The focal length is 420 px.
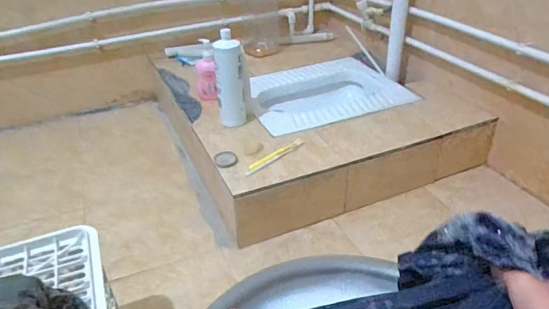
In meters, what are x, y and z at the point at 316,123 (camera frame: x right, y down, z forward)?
(0.122, -0.090, 1.229)

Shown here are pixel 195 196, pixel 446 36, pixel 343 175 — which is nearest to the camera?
pixel 343 175

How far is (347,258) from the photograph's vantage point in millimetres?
780

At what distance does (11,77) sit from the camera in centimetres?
161.5

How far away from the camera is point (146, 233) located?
1079 millimetres

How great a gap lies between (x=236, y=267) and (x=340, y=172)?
13.79 inches

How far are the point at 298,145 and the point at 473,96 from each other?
0.612m

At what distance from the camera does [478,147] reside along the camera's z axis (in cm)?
127.2

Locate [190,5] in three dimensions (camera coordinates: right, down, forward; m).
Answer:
(-0.350, -0.618, 1.749)

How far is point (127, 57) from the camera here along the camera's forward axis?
1.709 meters

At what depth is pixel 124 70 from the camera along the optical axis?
67.83 inches

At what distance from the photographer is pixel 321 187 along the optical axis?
1056mm

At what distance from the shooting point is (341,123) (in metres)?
1.197

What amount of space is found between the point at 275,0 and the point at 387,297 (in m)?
1.610

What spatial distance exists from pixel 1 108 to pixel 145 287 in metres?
1.162

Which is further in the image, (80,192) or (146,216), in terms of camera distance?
(80,192)

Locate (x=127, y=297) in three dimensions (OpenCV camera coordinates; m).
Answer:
(-0.315, 0.307, 0.903)

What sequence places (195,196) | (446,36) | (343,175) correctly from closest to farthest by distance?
1. (343,175)
2. (195,196)
3. (446,36)

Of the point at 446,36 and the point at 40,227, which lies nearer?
the point at 40,227

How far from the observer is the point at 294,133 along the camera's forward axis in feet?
3.856

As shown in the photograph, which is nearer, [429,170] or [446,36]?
[429,170]

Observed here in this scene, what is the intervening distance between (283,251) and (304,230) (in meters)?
0.078

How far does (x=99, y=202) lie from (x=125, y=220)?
139 mm
